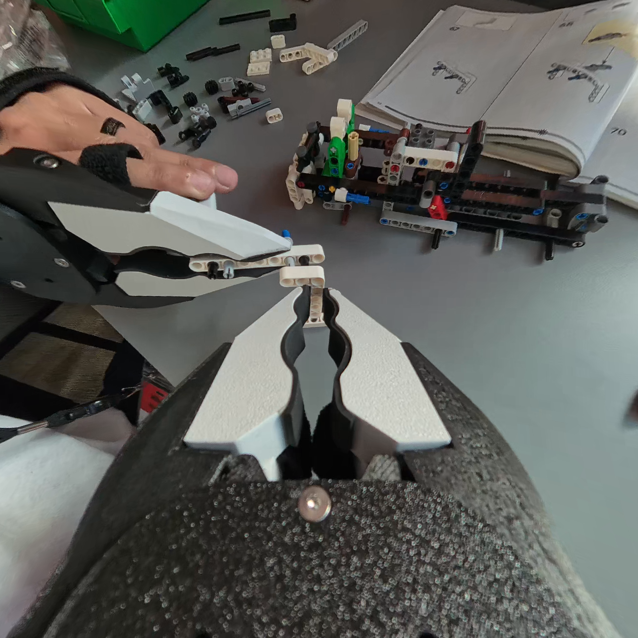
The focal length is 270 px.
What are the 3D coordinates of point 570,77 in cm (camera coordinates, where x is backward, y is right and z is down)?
(-20.3, 19.0, -18.3)

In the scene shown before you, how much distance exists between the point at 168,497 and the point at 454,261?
0.665ft

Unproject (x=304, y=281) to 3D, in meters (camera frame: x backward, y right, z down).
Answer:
(-0.141, -0.008, -0.020)

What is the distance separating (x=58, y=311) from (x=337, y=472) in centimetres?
141.1

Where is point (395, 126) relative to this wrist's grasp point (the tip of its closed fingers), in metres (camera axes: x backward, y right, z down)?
(-0.088, 0.069, -0.157)

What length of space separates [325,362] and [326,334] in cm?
2.0

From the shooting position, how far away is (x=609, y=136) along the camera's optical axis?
20.3 cm

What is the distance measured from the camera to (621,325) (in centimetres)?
16.4

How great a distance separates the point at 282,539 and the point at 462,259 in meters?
0.199

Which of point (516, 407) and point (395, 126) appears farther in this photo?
point (395, 126)

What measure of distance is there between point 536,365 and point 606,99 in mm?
204

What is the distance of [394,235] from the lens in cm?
20.5

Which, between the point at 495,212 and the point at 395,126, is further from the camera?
the point at 395,126

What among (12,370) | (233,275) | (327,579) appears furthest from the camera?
(12,370)

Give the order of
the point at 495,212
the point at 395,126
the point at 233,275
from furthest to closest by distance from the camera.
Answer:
the point at 395,126, the point at 495,212, the point at 233,275

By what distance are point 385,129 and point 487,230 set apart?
0.435 feet

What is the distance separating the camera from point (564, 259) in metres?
0.182

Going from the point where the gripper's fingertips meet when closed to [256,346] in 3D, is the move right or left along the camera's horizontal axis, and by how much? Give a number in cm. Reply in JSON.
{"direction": "left", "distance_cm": 2.1}

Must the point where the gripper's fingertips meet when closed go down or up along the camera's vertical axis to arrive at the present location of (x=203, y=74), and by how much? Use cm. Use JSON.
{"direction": "up", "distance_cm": 26.0}

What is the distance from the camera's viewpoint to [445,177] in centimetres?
16.9

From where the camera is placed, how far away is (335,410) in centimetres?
7.4

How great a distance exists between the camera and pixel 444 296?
184mm

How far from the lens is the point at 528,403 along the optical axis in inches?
6.14

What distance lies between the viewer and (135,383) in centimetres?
34.9

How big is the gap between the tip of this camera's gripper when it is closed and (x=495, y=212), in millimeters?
146

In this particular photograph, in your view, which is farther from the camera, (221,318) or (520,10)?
(520,10)

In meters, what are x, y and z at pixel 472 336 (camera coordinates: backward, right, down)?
(-0.173, 0.099, 0.011)
